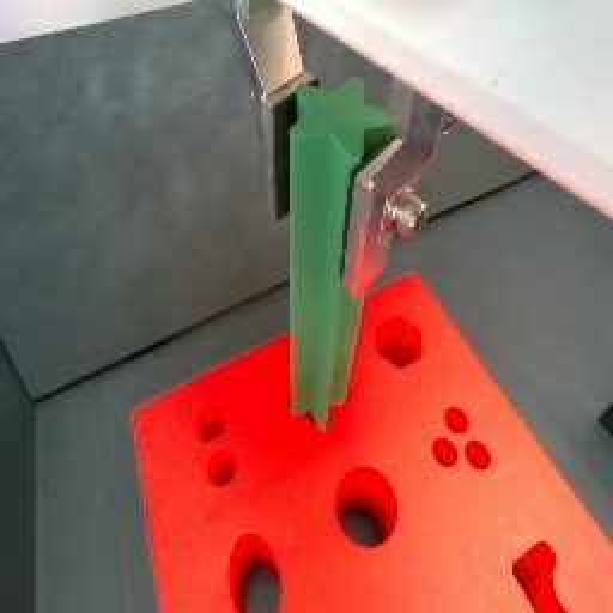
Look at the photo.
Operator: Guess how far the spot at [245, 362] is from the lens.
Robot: Looking through the camera, the spot at [245, 362] is about 0.271 meters away.
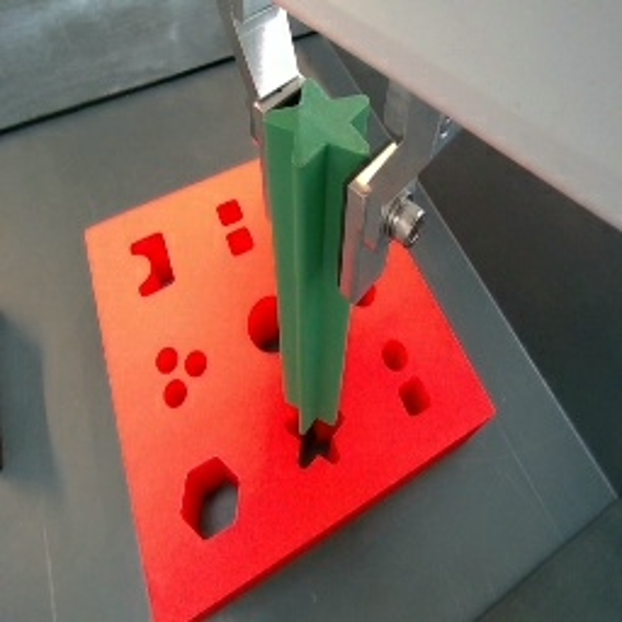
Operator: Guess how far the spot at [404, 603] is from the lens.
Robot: Looking through the camera, the spot at [404, 603] is about 0.253 meters away.
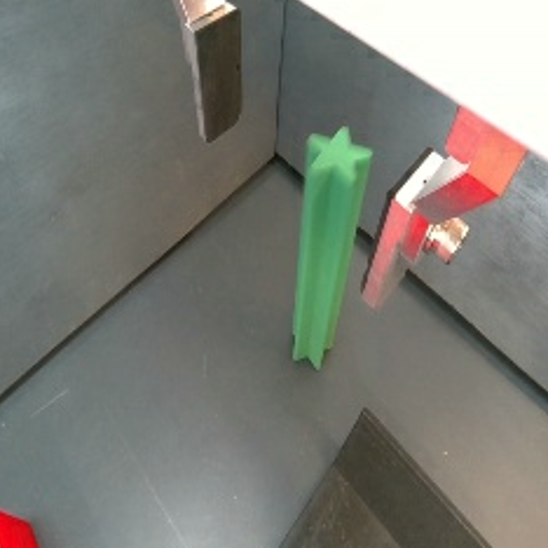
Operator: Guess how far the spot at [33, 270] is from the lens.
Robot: Looking through the camera, the spot at [33, 270] is about 0.291 meters away.
